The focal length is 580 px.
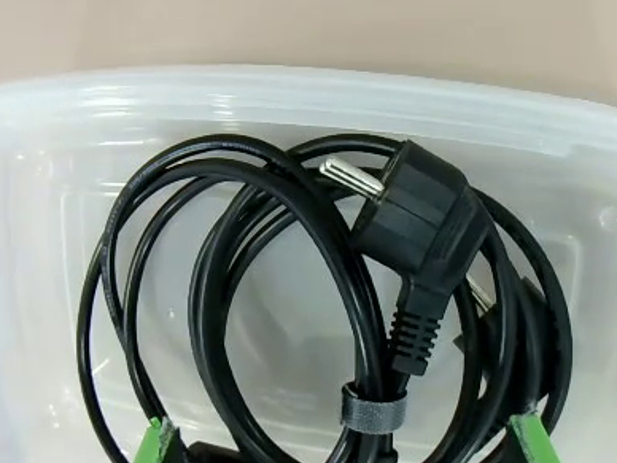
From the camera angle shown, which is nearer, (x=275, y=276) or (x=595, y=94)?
(x=595, y=94)

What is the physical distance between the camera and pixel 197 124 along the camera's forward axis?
0.807 feet

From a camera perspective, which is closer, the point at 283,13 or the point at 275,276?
the point at 283,13

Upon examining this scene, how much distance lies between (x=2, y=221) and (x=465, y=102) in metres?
0.241

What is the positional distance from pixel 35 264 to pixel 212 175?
13.3 centimetres

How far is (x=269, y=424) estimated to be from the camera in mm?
277

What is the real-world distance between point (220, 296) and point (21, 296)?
4.92 inches

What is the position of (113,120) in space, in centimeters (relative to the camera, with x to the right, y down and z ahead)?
(-9.0, -5.2, 25.4)

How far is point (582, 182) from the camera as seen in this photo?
0.213m

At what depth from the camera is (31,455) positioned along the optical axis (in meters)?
0.275

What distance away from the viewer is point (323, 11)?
0.229 meters

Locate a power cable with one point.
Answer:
(236, 354)

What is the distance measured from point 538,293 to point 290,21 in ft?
0.484

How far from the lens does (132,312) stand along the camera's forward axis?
0.243 m

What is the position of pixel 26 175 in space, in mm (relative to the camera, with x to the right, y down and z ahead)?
(-143, -30, 269)

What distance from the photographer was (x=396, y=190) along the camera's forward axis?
16.2 cm

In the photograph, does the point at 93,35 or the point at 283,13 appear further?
the point at 93,35

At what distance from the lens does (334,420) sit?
0.268 m
